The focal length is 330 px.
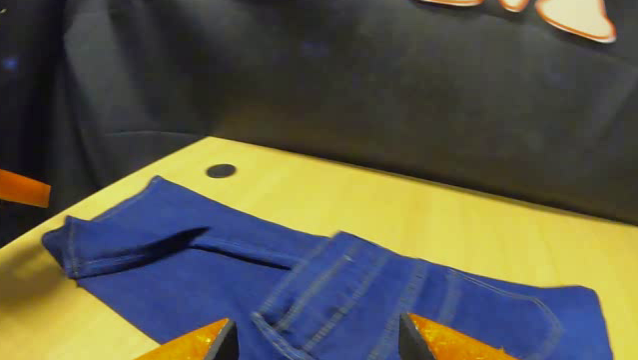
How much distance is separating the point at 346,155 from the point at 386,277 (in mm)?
340

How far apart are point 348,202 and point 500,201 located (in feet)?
0.877

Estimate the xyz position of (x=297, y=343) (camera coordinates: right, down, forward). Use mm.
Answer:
(-16, 136, 205)

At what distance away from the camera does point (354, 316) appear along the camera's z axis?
0.745 ft

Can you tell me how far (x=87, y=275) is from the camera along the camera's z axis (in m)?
0.269

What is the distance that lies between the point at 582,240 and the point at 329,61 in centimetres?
53.1

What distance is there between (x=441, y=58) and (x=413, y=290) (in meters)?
0.371

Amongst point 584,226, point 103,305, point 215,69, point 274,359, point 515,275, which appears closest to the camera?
point 274,359

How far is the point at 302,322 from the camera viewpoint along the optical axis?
21.8cm

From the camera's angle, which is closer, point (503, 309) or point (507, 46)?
point (503, 309)

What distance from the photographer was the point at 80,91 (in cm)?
69.4

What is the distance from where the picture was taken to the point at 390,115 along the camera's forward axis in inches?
19.71

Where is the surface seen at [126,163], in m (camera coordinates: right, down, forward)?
(-0.541, -0.055, 0.776)

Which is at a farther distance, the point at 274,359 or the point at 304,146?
the point at 304,146

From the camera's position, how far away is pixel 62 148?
657 millimetres

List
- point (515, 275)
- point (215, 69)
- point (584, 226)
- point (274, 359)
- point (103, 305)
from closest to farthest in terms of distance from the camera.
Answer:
point (274, 359) < point (103, 305) < point (515, 275) < point (584, 226) < point (215, 69)

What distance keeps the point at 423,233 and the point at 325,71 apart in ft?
1.066

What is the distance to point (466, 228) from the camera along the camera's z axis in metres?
0.413

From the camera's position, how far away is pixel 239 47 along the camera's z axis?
1.716ft

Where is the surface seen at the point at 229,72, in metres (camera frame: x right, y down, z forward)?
(-0.171, -0.232, 0.559)

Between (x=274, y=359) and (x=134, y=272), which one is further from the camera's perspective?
(x=134, y=272)

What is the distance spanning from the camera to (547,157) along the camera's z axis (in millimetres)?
426

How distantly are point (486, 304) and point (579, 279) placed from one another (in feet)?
0.644
